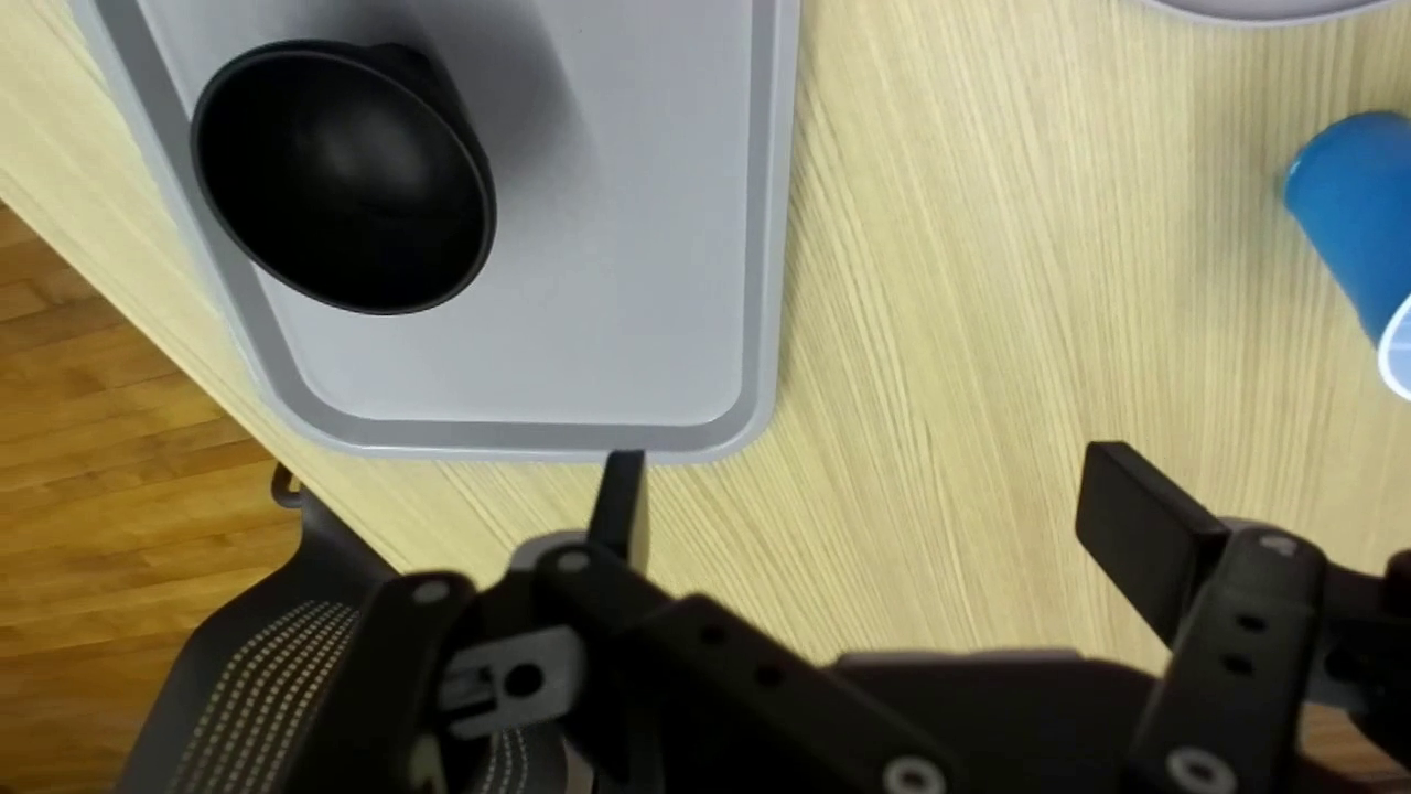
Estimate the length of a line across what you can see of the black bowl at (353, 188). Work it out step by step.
Physical size ≈ 12.2 cm
Edges: (197, 178), (491, 178)
Size in pixels = 491 - 197 = 294 px
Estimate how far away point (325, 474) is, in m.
0.546
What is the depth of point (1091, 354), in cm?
46.0
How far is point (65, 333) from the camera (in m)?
1.390
